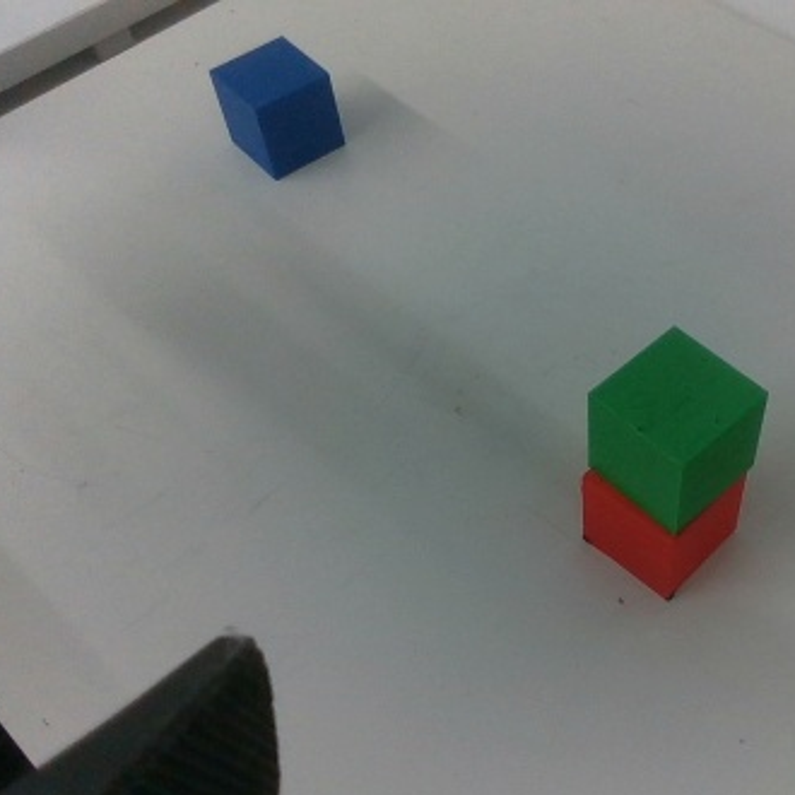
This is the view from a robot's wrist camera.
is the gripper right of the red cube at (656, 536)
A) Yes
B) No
B
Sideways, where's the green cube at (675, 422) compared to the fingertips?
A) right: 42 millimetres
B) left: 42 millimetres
A
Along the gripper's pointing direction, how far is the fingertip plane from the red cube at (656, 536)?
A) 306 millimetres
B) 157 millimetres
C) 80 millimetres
A
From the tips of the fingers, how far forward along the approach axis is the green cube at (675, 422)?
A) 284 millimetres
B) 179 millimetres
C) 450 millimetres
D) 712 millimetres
A
